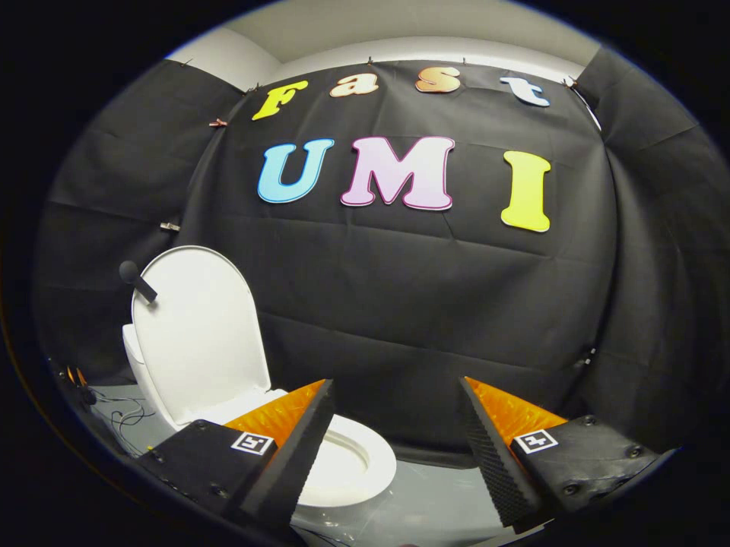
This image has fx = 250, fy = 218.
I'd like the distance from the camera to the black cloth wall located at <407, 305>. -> 693 millimeters.
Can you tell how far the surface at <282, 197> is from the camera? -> 870 millimeters.
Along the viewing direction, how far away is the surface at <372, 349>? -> 716 millimeters.
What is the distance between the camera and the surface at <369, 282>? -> 734 millimeters.
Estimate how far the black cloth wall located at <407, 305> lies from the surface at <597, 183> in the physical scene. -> 842 millimeters.
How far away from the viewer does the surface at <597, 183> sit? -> 522 millimeters.
